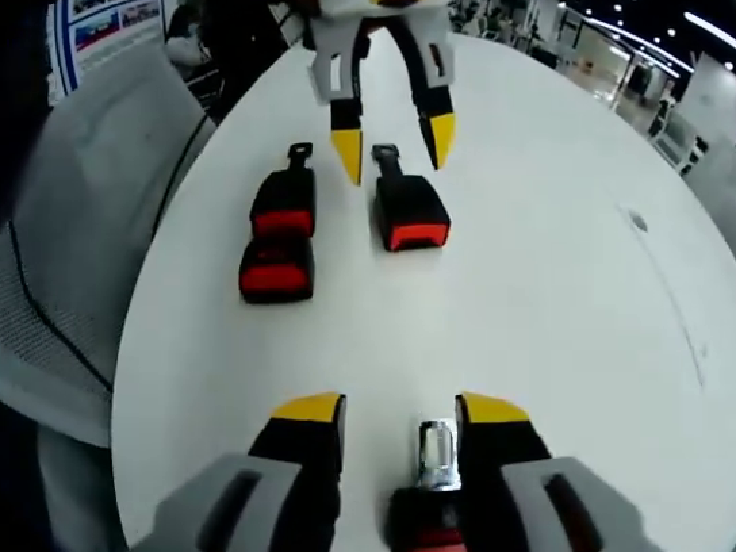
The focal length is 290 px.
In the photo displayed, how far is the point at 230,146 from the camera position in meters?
0.312

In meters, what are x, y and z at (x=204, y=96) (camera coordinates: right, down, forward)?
(-0.983, -1.041, 1.244)

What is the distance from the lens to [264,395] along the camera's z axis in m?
0.159

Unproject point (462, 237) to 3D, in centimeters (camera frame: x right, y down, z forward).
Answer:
(8.0, -3.3, 23.3)

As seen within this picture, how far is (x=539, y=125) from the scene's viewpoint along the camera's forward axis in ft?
1.316

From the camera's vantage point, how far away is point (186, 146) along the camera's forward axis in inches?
11.95

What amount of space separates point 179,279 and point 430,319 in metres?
0.203

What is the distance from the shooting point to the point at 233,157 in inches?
11.69

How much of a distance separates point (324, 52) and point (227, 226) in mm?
166

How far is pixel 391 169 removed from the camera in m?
0.271

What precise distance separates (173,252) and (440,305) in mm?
233

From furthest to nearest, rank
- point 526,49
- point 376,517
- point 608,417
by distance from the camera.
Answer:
point 526,49, point 608,417, point 376,517

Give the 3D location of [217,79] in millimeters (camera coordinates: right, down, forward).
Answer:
(-839, -1050, 1120)

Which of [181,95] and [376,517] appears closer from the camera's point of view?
[376,517]

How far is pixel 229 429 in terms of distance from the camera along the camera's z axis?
0.145 m

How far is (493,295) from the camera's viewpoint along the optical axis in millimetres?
202

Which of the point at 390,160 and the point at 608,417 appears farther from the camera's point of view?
the point at 390,160

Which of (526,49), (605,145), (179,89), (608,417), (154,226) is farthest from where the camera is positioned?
(526,49)

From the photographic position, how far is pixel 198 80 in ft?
3.563

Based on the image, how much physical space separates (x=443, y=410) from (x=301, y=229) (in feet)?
0.523

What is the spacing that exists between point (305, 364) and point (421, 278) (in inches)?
4.06

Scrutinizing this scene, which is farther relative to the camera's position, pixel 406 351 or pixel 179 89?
pixel 179 89

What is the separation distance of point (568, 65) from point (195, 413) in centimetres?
574.2
